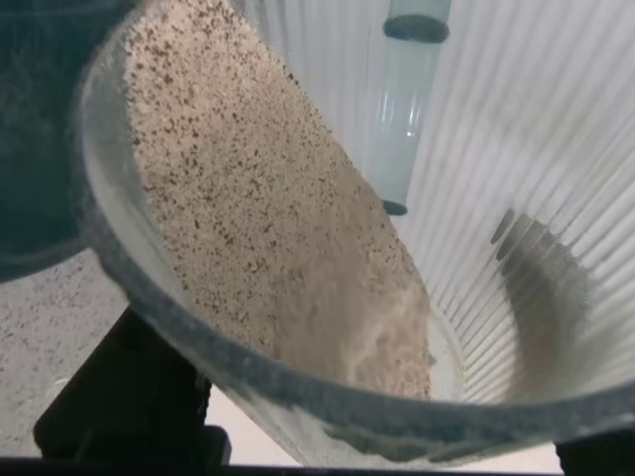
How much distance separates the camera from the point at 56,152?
121 mm

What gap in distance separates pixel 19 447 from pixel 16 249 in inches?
8.67

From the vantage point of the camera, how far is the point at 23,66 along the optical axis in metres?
0.123

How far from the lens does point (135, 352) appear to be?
78mm

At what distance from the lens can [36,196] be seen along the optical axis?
0.111m

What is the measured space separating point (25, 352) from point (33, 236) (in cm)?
16.4

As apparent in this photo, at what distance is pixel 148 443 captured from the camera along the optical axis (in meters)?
0.064

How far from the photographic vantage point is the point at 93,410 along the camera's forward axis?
0.221 feet

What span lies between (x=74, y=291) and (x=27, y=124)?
155 millimetres

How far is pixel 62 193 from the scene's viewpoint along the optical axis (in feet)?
0.377

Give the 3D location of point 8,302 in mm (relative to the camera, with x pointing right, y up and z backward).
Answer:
(-144, -30, -204)

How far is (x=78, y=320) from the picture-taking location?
26.3 cm

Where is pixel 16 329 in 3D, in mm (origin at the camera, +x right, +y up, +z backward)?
(-148, -45, -215)

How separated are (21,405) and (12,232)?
193 millimetres
